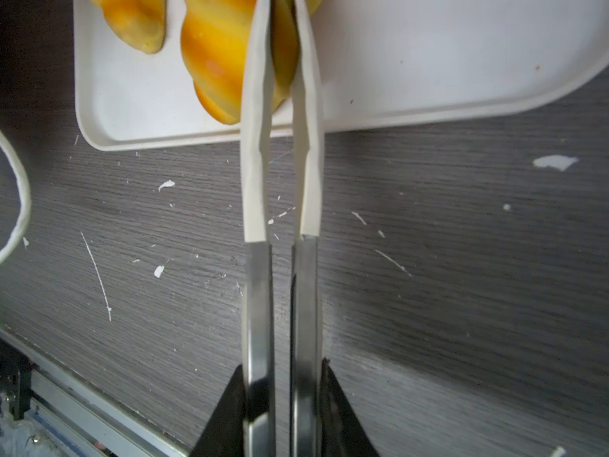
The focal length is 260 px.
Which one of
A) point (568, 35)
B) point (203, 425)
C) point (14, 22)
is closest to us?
point (568, 35)

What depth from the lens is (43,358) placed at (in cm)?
23.9

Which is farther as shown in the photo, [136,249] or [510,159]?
[136,249]

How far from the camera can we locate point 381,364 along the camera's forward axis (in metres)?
0.136

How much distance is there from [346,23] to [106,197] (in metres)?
0.211

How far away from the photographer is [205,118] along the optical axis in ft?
0.532

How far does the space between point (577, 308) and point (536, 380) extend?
33mm

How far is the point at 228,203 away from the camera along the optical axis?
0.531 feet

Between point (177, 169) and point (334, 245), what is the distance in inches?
4.76

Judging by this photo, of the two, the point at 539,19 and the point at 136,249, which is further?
the point at 136,249

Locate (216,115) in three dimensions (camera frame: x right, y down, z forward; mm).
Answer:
(-49, -59, 138)

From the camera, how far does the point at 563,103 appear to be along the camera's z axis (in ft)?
0.364

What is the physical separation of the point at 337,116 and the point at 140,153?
150mm

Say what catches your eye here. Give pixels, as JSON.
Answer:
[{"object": "loose cord handle", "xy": [25, 206]}]

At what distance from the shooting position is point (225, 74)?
109 millimetres

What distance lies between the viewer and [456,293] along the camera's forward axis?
125 mm

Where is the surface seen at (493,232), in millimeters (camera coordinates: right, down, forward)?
(82, 2, 119)

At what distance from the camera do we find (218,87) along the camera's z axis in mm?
113
